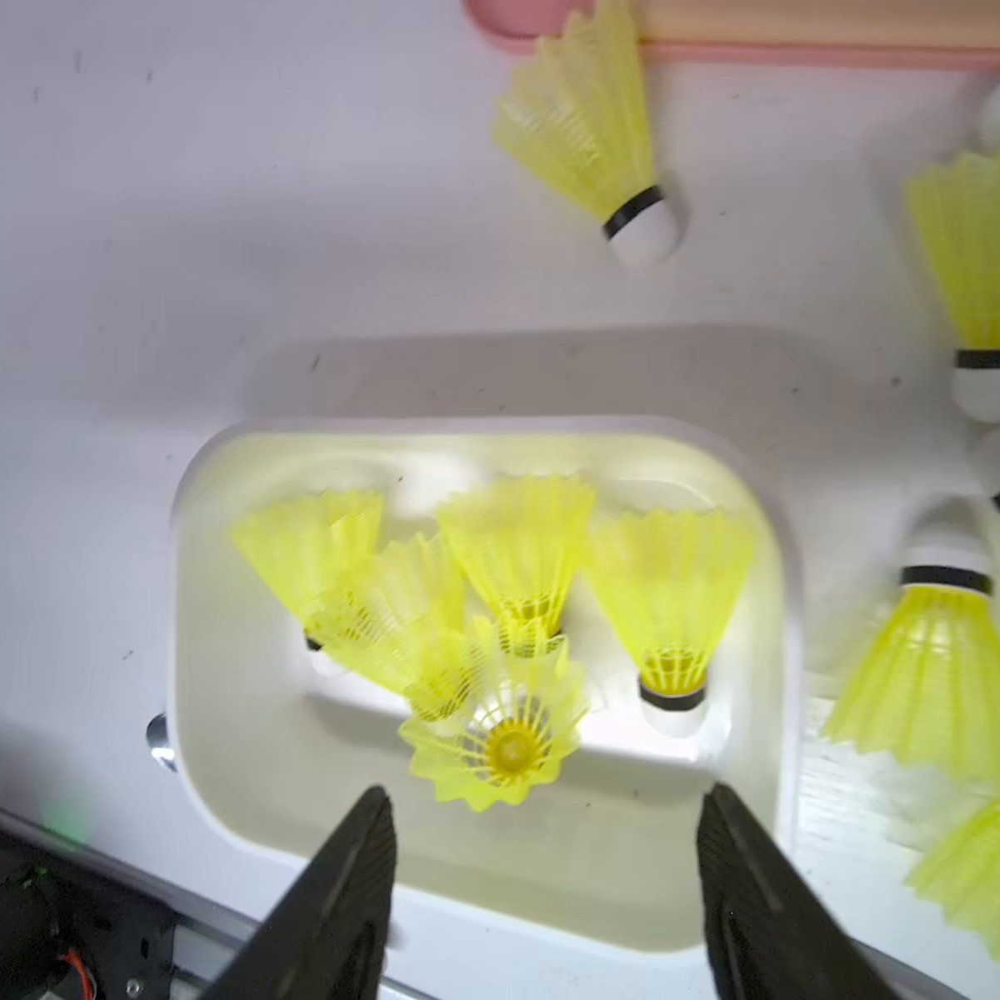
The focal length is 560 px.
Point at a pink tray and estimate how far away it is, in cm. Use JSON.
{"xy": [769, 36], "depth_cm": 20.9}
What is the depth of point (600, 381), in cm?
24.1
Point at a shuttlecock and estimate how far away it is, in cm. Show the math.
Location: (569, 116)
Endpoints: (513, 156), (648, 127)
Size in pixels = √((648 − 513)² + (156 − 127)²) = 138 px
Actual size ≈ 5.2 cm
Distance from the camera = focal length × actual size / size in pixels = 560 × 5.2 / 138 = 21.1 cm
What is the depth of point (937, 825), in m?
0.21
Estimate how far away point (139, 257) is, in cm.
32.3
